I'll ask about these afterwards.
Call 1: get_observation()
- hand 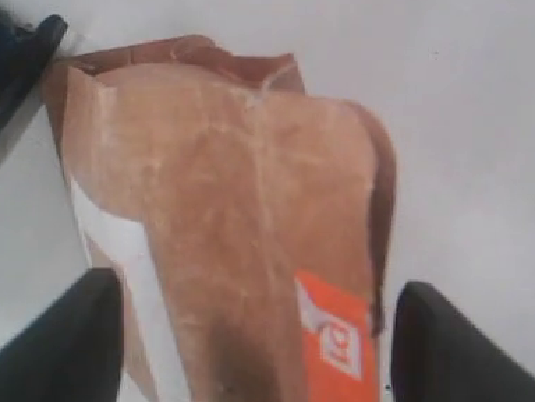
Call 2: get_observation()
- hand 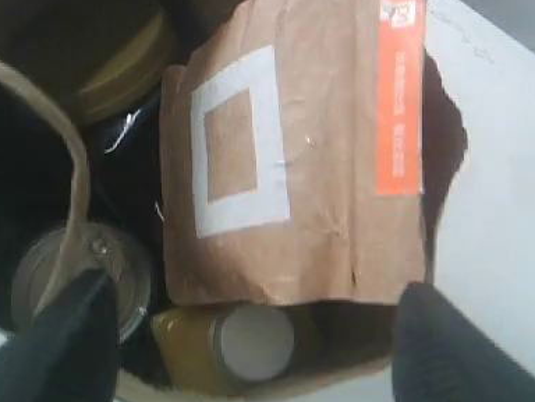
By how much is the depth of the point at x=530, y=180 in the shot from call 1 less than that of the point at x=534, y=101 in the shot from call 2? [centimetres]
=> 26.9
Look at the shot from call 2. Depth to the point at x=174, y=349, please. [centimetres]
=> 32.4
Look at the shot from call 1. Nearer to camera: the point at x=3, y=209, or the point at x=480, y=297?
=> point at x=3, y=209
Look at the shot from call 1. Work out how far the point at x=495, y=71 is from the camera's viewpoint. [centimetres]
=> 30.9
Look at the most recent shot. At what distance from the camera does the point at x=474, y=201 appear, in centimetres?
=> 54.8
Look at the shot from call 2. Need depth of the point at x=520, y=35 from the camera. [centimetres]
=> 69.7
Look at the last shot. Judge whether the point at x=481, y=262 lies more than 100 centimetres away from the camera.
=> No.
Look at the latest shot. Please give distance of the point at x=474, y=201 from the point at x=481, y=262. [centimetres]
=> 4.9
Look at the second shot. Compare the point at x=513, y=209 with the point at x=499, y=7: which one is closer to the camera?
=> point at x=513, y=209
